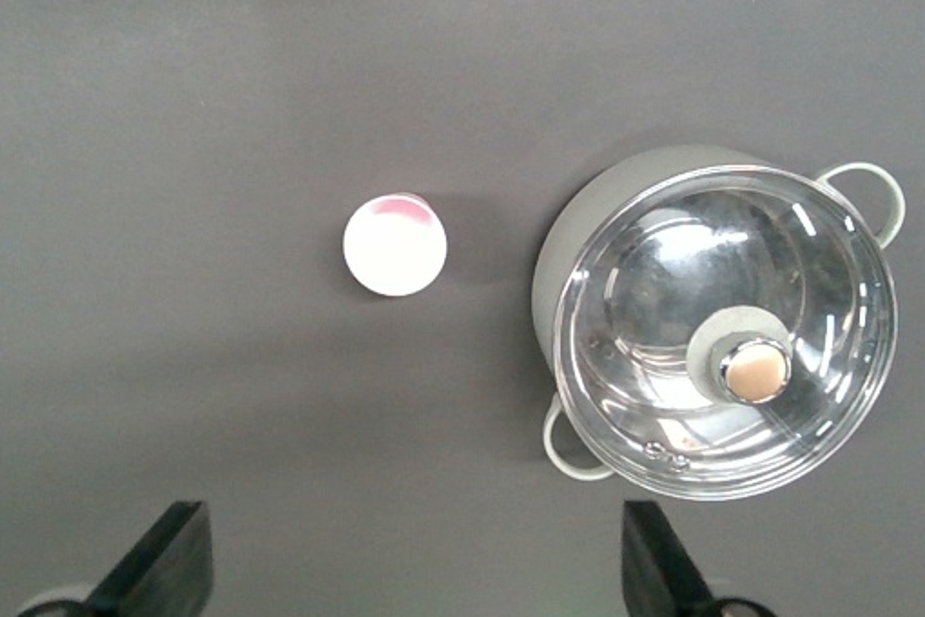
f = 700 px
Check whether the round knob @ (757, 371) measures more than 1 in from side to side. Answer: yes
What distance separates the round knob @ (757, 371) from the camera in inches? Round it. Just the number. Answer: 17
